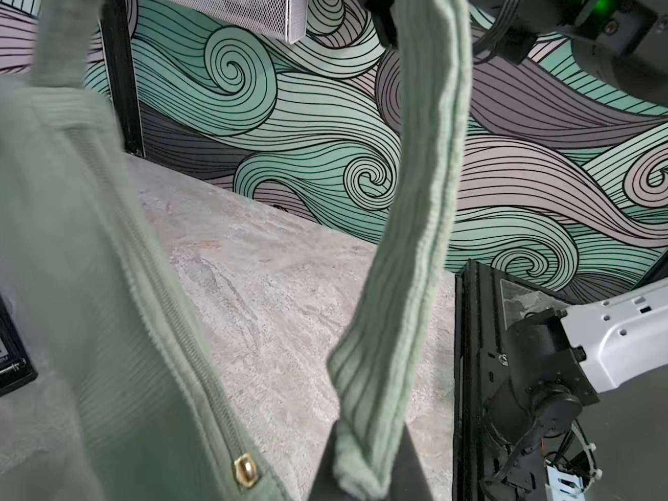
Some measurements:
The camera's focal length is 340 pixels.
the spot at (155, 7) vs the spot at (223, 351) nearer camera:
spot at (223, 351)
distance from the spot at (284, 191) to the spot at (341, 163) (cm):
14.2
viewer distance to the spot at (284, 191) (cm):
72.0
the spot at (341, 163) distance from viewpoint (cm):
64.9
the spot at (533, 99) depth (from camera) (cm):
49.4
the spot at (384, 163) observed depth (cm):
62.2
